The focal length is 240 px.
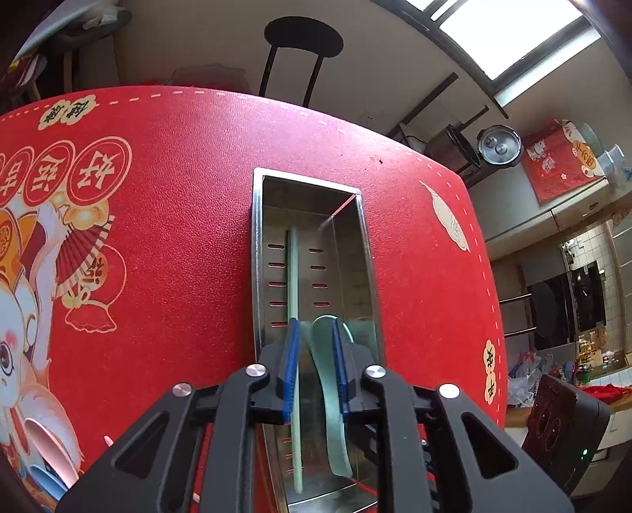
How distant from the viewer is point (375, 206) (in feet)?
0.894

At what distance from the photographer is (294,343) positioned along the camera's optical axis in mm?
100

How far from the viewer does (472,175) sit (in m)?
0.940

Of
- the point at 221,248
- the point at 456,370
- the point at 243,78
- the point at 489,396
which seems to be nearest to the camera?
the point at 221,248

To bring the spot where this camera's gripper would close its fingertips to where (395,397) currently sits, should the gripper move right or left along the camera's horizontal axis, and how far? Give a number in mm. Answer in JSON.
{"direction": "right", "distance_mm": 26}

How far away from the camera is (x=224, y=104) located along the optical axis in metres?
0.225

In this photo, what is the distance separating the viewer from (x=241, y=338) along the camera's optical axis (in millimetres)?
165

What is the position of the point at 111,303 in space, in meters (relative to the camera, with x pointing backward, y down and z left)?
(-0.127, 0.029, 0.145)

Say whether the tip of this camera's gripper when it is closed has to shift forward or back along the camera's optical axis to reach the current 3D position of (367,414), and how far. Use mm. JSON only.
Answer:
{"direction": "back", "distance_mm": 64}

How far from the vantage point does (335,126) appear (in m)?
0.293

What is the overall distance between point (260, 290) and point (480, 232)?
45.2cm

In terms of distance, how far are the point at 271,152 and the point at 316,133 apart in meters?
0.077

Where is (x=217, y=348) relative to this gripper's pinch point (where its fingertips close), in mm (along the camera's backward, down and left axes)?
(-25, 26, 68)

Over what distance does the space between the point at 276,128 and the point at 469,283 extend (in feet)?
1.143

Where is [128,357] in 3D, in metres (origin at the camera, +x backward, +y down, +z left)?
(-0.122, 0.065, 0.129)

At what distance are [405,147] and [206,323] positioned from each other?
392 mm

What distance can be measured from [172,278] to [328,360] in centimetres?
12.8

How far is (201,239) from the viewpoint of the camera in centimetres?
17.4

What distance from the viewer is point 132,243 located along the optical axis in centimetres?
14.7

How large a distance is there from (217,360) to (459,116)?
1.507m

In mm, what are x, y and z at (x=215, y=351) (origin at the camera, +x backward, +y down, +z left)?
(-154, 63, 69)

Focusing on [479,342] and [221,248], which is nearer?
[221,248]

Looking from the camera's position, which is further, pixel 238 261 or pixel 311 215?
pixel 311 215

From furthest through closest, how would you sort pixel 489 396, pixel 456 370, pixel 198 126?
pixel 489 396 > pixel 456 370 > pixel 198 126

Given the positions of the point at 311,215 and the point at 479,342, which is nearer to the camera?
the point at 311,215

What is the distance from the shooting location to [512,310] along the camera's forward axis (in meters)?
1.898

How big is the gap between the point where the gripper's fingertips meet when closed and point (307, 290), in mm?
71
